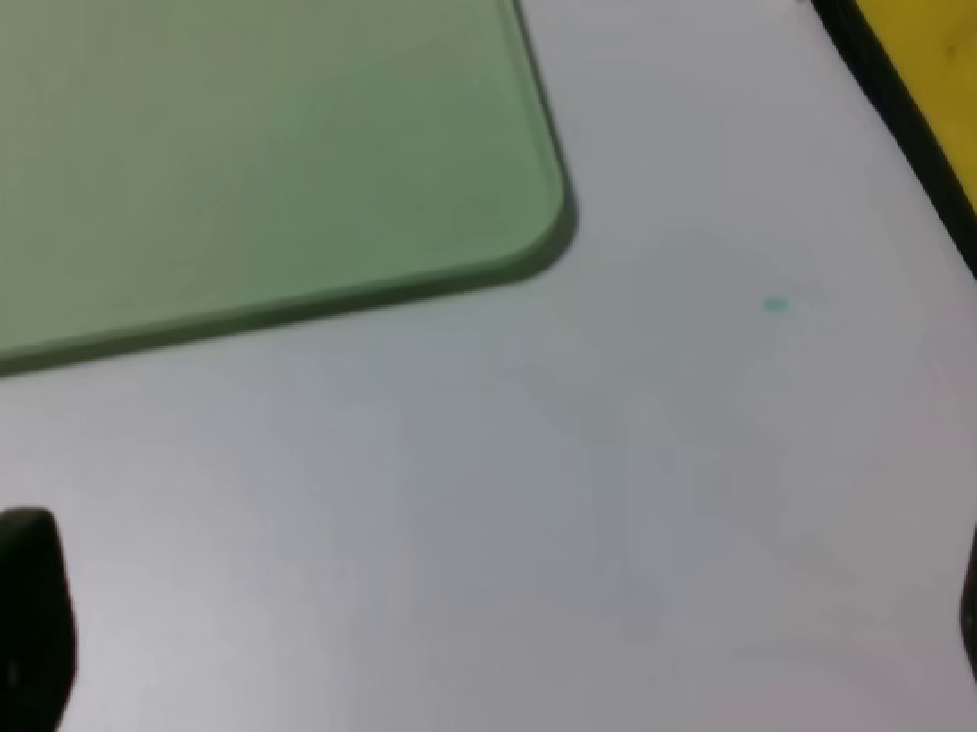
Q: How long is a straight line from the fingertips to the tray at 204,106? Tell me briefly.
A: Distance is 38.6 cm.
